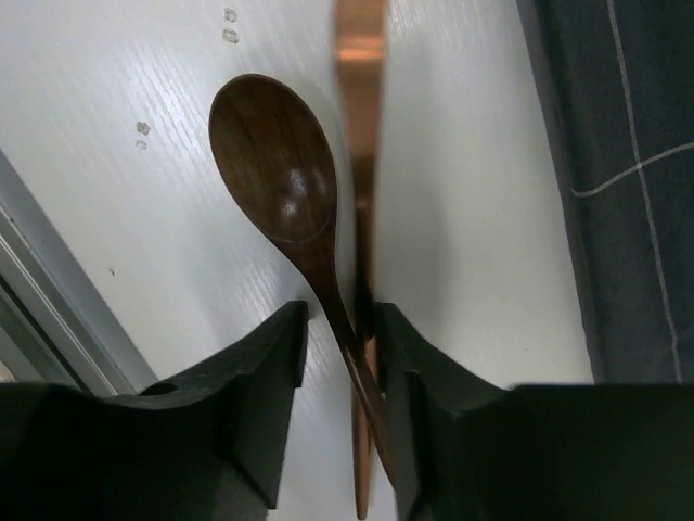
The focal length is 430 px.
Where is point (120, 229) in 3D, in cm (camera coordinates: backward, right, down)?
(-14.1, -7.9, -0.9)

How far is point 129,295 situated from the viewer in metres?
0.150

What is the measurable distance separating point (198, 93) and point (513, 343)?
0.440 feet

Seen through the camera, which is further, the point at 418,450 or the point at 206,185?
the point at 206,185

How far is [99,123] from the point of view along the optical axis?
5.05 inches

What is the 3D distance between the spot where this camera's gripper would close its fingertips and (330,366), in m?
0.024

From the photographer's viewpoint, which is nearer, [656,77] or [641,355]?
[656,77]

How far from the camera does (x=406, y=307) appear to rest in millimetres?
150

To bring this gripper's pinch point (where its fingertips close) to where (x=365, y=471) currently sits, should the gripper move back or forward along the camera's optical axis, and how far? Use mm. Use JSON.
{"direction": "forward", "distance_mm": 26}

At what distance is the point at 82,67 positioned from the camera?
0.123 m

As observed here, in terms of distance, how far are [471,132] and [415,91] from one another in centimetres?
2.1

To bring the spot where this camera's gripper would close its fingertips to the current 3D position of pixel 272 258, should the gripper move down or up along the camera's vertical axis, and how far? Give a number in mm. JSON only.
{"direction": "up", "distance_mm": 19}

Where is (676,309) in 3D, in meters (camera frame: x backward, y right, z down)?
(-0.144, 0.109, 0.018)

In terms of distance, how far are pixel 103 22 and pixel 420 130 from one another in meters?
0.095

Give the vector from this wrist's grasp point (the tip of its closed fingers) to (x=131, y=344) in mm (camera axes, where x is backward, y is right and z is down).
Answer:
(-8, -78, 13)

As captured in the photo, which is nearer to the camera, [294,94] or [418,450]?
[418,450]

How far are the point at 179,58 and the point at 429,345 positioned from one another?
0.106 meters

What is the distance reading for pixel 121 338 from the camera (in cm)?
15.6

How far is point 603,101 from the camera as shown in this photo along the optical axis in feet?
0.388

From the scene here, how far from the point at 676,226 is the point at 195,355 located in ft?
0.558

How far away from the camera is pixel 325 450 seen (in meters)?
0.175

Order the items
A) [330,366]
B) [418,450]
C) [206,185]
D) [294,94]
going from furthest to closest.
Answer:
[330,366]
[206,185]
[294,94]
[418,450]

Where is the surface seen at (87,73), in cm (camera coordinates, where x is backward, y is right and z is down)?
(-12.3, -7.9, -5.4)

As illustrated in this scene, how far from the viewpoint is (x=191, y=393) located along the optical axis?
71mm

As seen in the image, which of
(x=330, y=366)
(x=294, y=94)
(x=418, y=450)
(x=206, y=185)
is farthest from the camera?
(x=330, y=366)

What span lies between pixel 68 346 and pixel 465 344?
14.8cm

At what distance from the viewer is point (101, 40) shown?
0.393 ft
